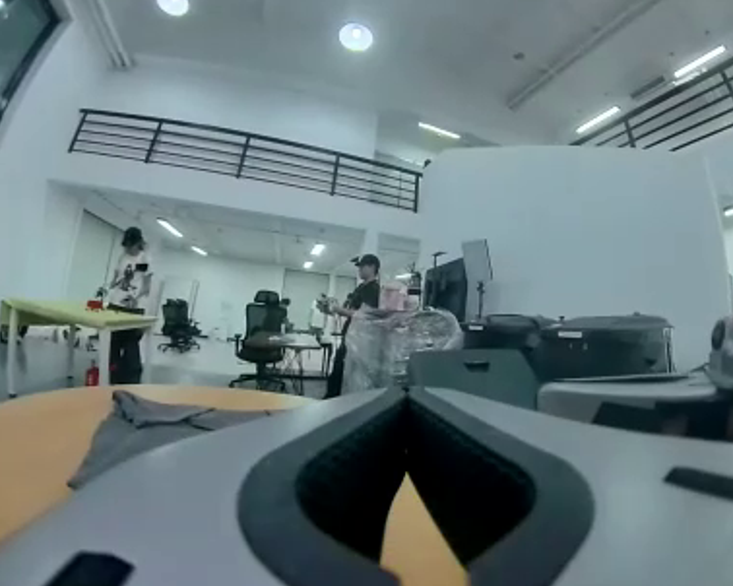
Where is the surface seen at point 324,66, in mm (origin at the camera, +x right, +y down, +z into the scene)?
(-884, -4141, 4471)

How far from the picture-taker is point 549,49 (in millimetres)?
3732

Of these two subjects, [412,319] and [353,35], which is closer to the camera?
[412,319]

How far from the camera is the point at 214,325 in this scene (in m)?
7.07

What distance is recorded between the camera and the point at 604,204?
5.616ft

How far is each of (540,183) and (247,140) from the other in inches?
169.29

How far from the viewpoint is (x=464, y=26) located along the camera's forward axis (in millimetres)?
3665

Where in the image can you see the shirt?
(163, 416)

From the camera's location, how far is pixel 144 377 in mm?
2788

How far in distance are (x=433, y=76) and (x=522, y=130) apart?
102.93 inches

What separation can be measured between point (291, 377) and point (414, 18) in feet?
20.16

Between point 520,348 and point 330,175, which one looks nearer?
point 520,348

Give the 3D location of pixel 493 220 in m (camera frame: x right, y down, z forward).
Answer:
(1.396, -0.779, 2.963)

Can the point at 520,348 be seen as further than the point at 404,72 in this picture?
No

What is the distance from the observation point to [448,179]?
3.96 m

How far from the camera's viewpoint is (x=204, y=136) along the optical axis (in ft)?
13.25

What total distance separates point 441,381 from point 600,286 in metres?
1.68

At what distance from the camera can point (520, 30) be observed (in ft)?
11.42
